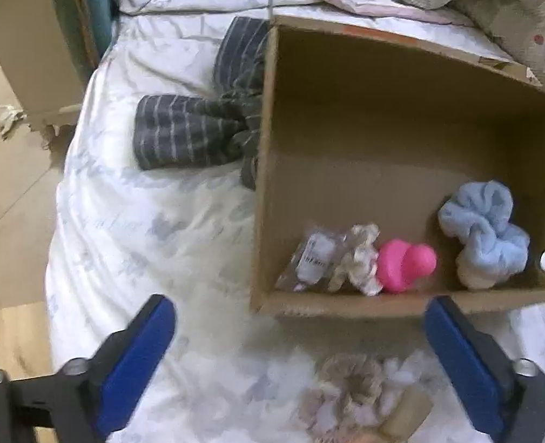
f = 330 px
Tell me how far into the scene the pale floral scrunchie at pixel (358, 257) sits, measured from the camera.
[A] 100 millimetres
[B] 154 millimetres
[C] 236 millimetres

C

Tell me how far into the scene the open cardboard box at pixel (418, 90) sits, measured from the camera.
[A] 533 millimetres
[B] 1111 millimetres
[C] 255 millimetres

C

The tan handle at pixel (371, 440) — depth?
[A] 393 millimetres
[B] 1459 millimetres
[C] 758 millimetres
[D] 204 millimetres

D

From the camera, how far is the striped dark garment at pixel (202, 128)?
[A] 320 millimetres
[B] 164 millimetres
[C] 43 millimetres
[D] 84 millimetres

A

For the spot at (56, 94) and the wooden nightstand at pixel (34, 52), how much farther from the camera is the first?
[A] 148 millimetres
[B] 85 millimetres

A

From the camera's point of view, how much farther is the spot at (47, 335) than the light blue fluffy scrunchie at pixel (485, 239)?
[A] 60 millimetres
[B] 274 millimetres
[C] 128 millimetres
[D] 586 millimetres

B

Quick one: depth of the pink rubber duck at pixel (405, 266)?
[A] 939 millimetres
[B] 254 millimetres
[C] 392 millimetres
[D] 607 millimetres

B

